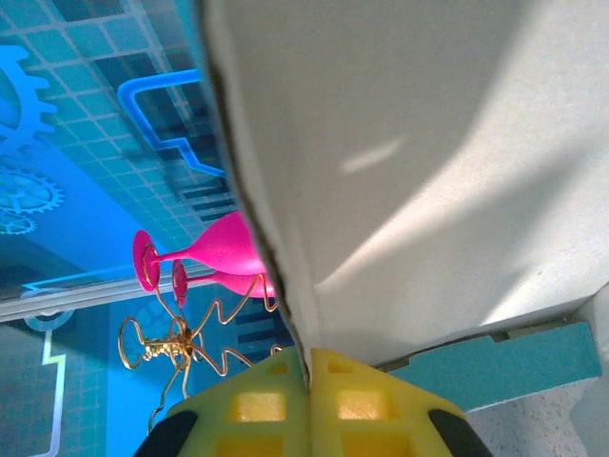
From the look of it, pixel (27,374) is 0.832 meters from the camera.
Seen from the camera, pixel (39,102) lies at a depth of 0.402 meters.
For pixel (121,99) versus pixel (77,406), the deeper object is pixel (77,406).
The camera is separated from pixel (25,385) by 0.823 meters.
